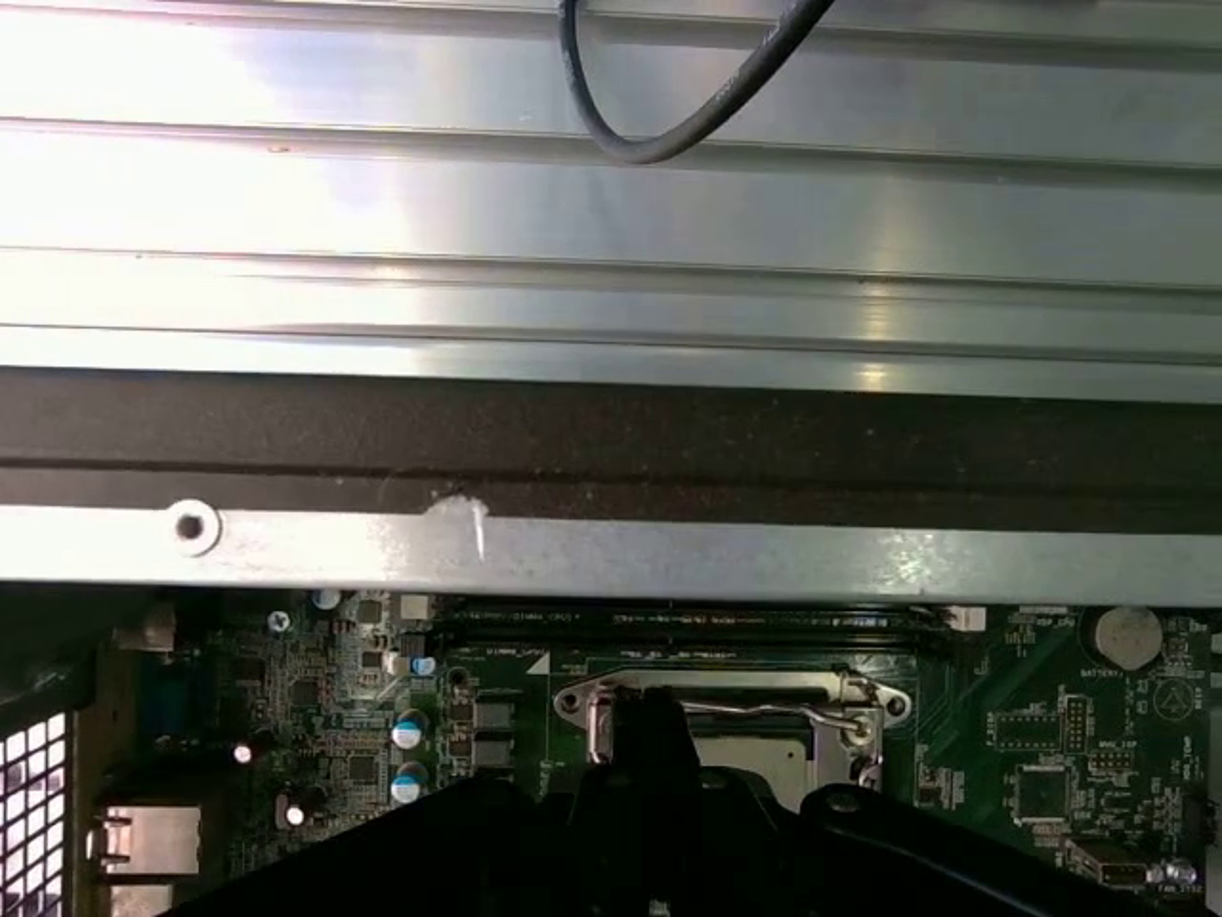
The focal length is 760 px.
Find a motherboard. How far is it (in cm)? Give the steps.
Location: (1045, 726)
Edges: (144, 721), (1205, 761)
Size in the image = √((1205 − 144)² + (761 − 721)²) = 1062 px
Real size ≈ 30.7 cm
Depth = focal length × real size ÷ size in the image = 760 × 30.7 ÷ 1062 = 22.0 cm
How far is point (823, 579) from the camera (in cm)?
6.8
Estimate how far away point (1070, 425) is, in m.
0.07
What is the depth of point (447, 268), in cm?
24.7
